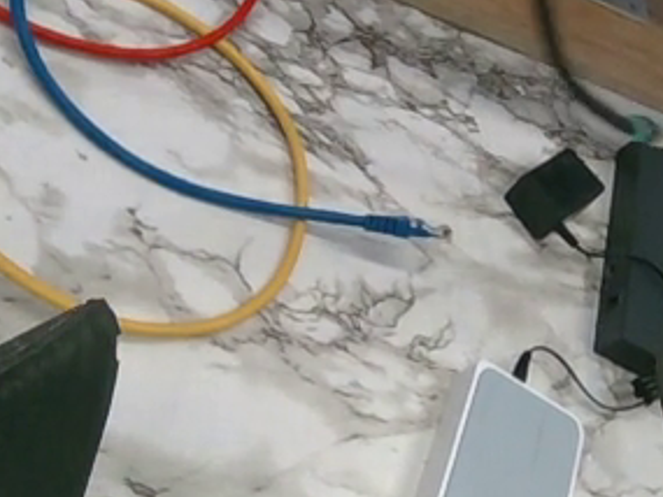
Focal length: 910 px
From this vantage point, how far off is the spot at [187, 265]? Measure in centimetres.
42.0 cm.
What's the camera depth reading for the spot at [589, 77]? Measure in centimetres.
61.0 cm.
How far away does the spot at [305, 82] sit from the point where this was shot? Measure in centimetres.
49.7 cm.
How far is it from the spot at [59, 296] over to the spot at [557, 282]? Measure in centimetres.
27.9 cm.
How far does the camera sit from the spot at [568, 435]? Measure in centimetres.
45.0 cm.
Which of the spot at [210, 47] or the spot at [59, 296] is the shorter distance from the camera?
The spot at [59, 296].
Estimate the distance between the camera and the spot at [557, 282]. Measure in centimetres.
52.1 cm.
